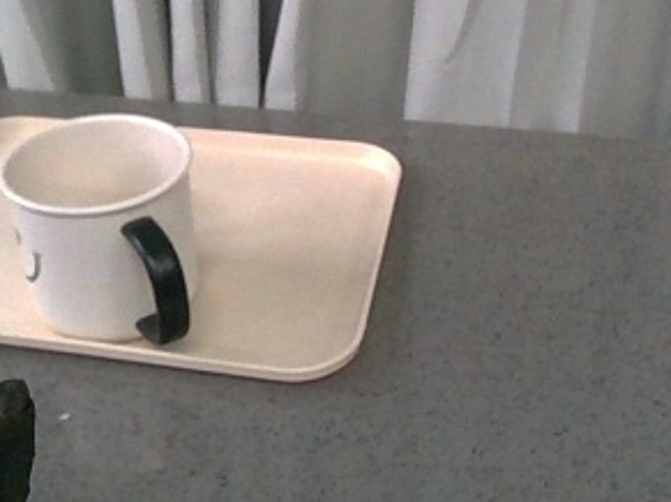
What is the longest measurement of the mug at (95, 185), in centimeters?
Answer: It comes to about 11.9 cm.
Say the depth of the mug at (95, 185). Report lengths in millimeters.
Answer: About 506 mm.
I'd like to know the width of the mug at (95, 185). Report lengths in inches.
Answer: Around 3.3 in across.
